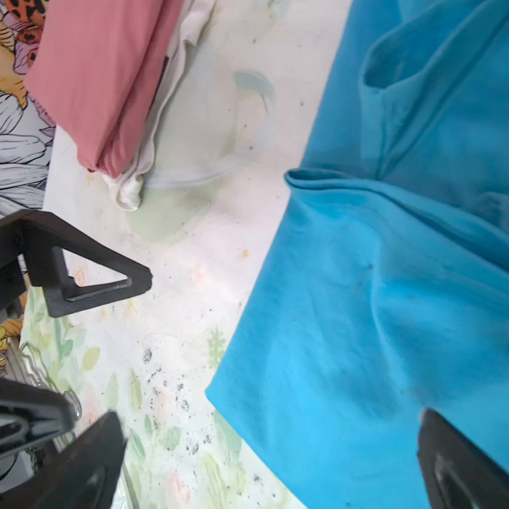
### Please say whether the blue cloth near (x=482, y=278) lies to the right of the robot's hand.
A) No
B) Yes
B

### how far do I still have to push forward to be even with the blue cloth
A) 7.9 centimeters
B) 3.9 centimeters
C) 15.8 centimeters
B

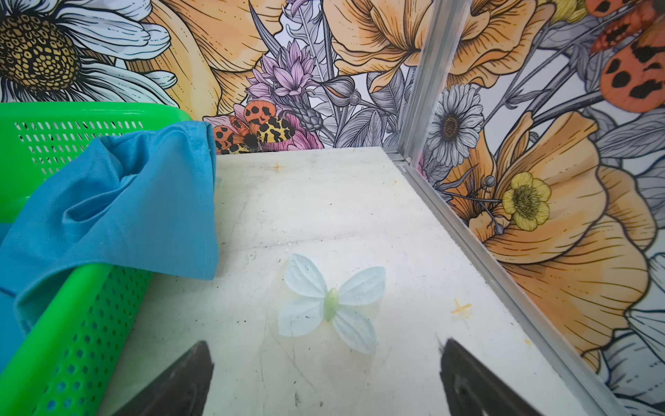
### Please say whether the green basket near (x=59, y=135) lies to the right of the robot's hand.
A) Yes
B) No
B

### how far do I still have to push forward to be even with the green basket
A) 22.3 centimeters
B) 48.5 centimeters
C) 10.3 centimeters
D) 105.3 centimeters
A

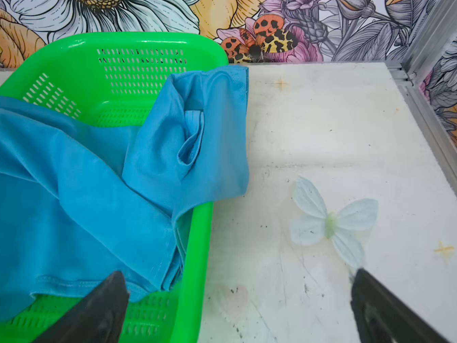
### Please say whether the green basket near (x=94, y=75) lies to the right of the robot's hand.
A) No
B) Yes
A

### how far do I still have to push forward to be even with the green basket
A) 16.2 centimeters
B) 30.8 centimeters
B

